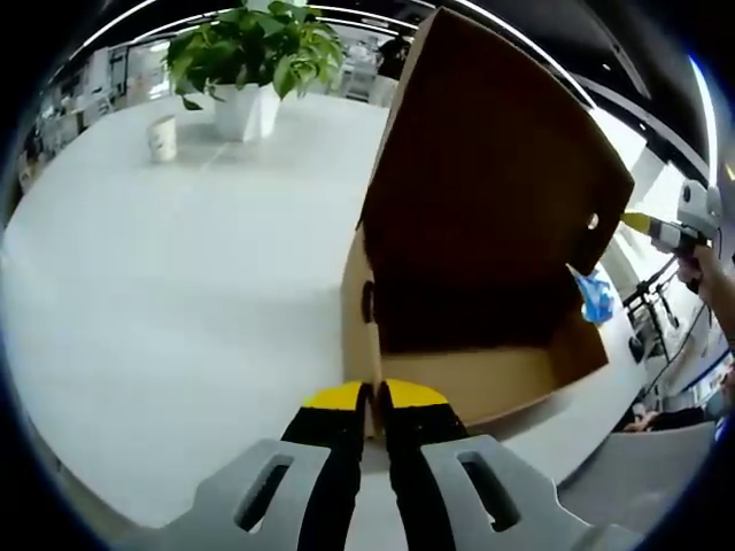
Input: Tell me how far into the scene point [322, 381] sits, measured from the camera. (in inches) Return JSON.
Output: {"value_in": 7.3}
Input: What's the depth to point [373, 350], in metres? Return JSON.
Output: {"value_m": 0.119}
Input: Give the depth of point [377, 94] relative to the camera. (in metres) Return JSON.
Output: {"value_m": 2.208}
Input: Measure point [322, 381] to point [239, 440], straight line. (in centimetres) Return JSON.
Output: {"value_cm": 8.9}
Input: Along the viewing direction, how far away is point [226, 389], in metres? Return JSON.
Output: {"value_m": 0.153}
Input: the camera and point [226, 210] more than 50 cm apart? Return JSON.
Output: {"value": false}
